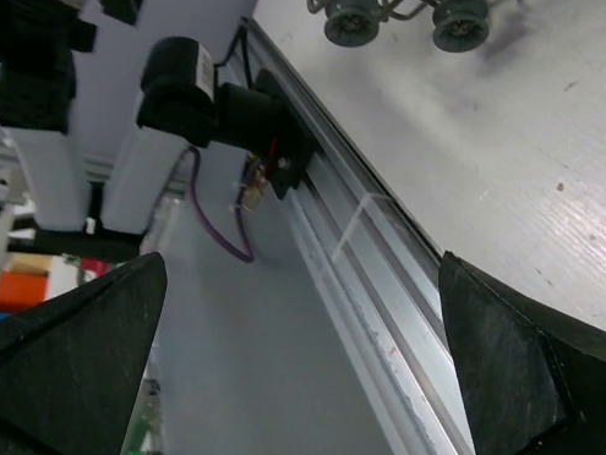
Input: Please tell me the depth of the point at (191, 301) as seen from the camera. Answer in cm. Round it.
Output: 70cm.
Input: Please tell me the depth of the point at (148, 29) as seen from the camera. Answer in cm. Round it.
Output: 70cm.
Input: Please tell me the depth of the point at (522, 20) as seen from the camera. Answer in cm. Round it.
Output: 25cm.
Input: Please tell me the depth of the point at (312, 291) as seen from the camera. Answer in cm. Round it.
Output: 39cm.
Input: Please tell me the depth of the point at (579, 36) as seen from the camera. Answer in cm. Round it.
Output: 22cm.
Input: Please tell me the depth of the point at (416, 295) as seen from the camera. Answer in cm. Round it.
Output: 29cm.
